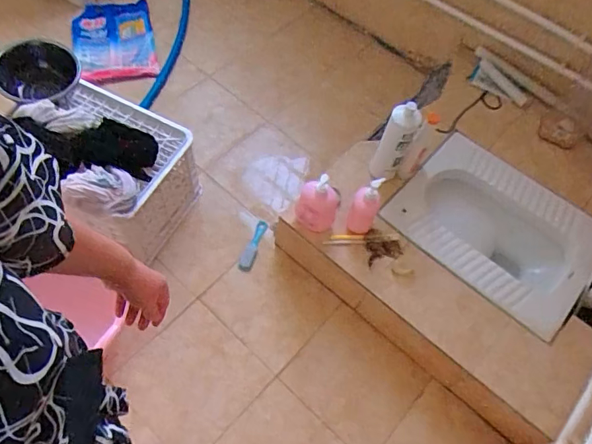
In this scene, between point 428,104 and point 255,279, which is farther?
point 428,104

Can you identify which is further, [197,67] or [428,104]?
[197,67]

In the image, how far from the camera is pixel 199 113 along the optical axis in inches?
66.20

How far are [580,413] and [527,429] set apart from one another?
0.516 ft

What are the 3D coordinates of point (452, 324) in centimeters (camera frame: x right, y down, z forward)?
(38.6, 25.4, 117.6)

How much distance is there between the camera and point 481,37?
1.683 meters

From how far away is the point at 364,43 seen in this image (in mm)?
1839

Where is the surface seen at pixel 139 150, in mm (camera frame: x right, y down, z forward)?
(-397, -180, 1173)

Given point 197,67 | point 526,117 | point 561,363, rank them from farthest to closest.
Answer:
point 197,67
point 526,117
point 561,363

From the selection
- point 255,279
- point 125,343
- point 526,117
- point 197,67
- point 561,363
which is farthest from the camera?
point 197,67

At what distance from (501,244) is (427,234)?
291 mm

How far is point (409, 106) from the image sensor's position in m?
1.128

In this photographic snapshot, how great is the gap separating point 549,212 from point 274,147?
85.7cm

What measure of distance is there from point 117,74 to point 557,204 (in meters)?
1.565

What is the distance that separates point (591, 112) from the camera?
1.464 meters

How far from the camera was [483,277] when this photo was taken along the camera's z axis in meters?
1.216

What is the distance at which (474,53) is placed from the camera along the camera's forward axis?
1.590 m

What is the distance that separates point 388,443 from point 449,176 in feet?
2.520

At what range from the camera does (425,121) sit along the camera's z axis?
1231mm

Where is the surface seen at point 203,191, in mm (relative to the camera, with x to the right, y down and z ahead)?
(-299, -99, 1504)

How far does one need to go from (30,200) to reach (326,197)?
2.822 ft

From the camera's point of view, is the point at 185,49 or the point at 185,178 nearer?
the point at 185,178

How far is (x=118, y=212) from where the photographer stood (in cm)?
110.9
